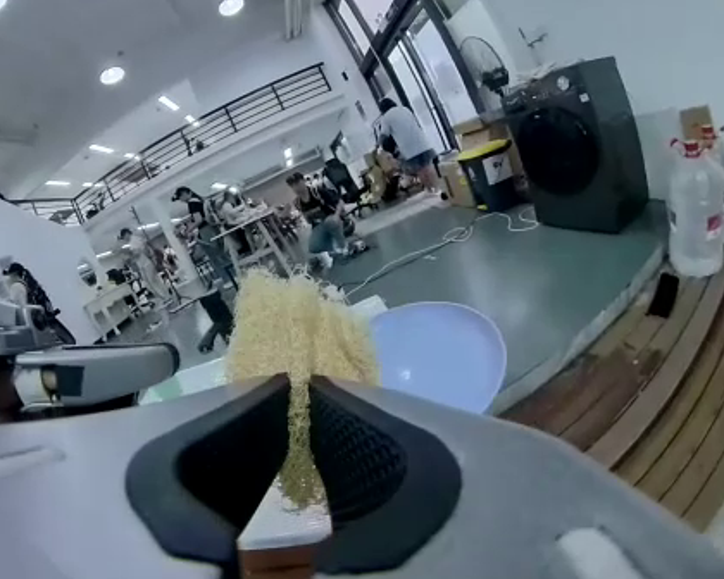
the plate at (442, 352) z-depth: 34.6 centimeters.
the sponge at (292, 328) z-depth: 10.5 centimeters.
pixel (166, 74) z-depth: 344.6 centimeters.
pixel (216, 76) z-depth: 408.9 centimeters.
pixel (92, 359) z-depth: 9.3 centimeters.
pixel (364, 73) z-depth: 403.4 centimeters.
